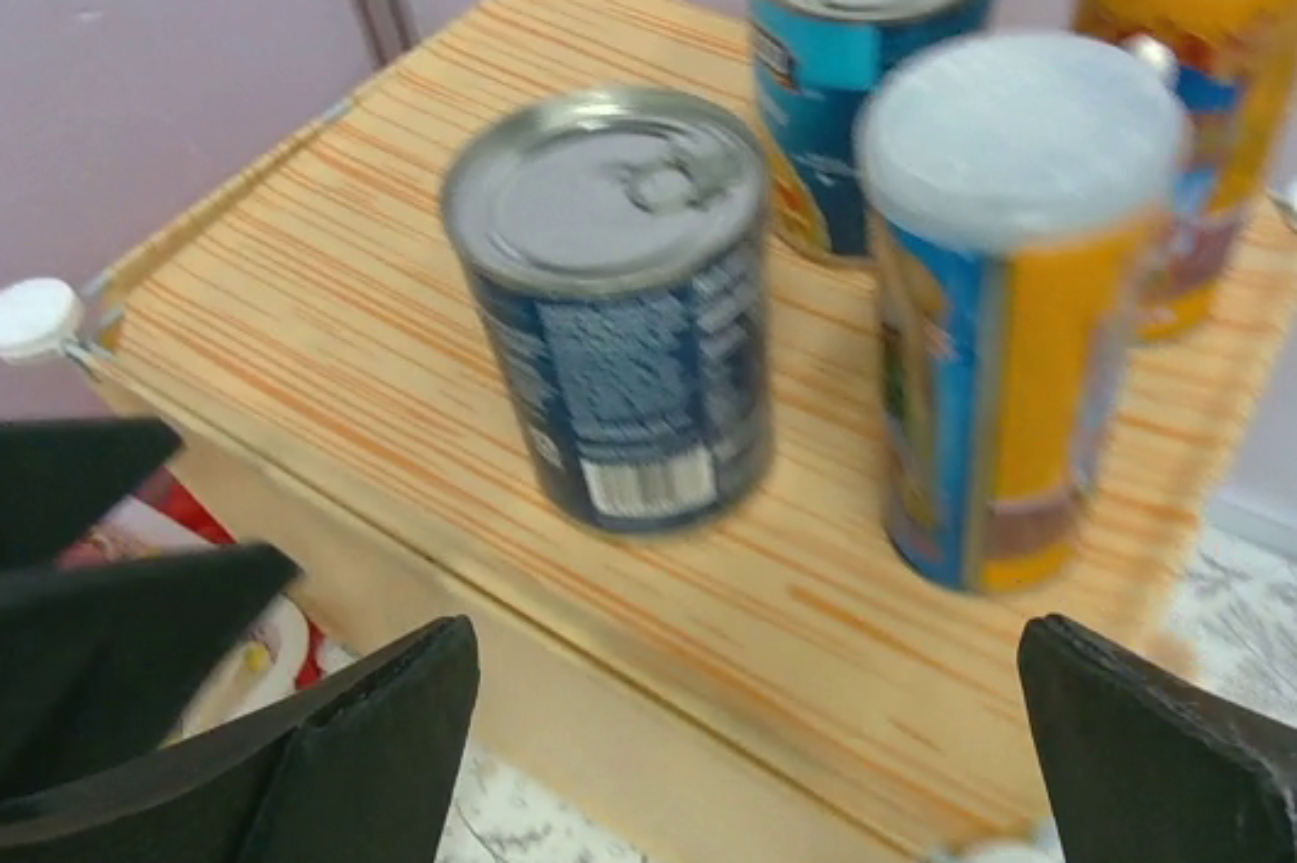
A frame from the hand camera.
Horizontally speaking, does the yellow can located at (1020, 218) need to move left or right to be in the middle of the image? left
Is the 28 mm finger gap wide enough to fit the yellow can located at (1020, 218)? no
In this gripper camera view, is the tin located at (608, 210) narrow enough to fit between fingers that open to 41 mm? no
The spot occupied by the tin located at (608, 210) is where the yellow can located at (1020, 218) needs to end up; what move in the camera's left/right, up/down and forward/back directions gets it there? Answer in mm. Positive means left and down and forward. (88, -21, 62)
